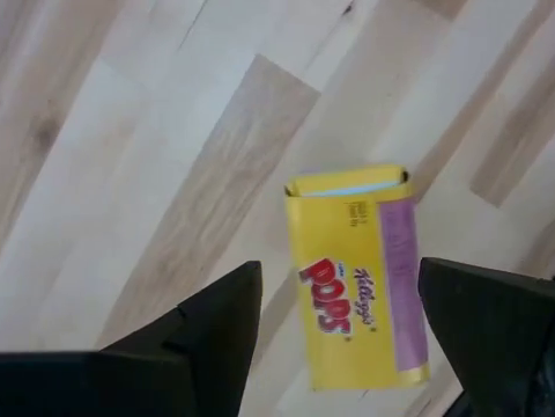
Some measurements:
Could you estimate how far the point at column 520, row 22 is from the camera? About 0.204 metres from the camera.
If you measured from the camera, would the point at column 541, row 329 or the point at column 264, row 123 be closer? I'd say the point at column 541, row 329.
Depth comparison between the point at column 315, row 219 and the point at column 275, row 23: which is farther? That's the point at column 275, row 23.
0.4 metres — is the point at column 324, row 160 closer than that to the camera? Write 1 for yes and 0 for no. 1
